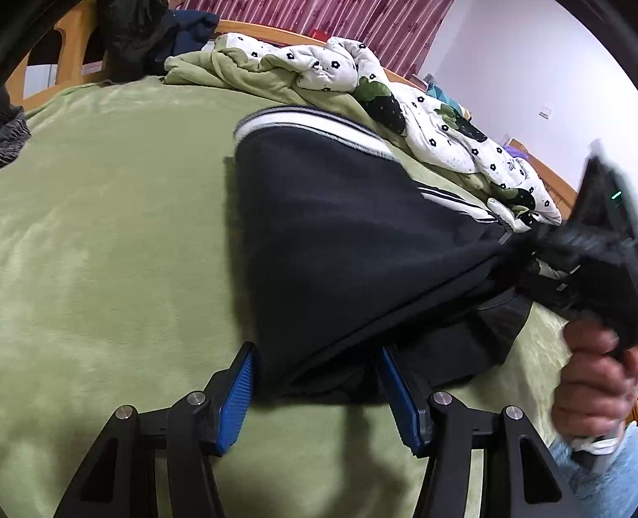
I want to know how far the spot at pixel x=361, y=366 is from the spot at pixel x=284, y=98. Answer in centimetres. Looks like 73.4 centimetres.
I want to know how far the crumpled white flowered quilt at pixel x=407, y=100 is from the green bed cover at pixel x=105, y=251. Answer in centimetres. Looks like 89.7 centimetres.
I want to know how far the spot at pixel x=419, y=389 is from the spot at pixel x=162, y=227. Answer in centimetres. Looks like 17.2 centimetres.
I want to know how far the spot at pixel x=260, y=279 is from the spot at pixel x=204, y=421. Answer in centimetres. Looks like 7.2 centimetres.
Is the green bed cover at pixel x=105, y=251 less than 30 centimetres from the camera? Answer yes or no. yes
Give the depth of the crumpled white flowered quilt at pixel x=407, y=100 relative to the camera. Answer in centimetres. Looks like 70.7 centimetres.
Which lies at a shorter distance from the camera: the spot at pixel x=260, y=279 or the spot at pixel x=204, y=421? The spot at pixel x=204, y=421, I think.
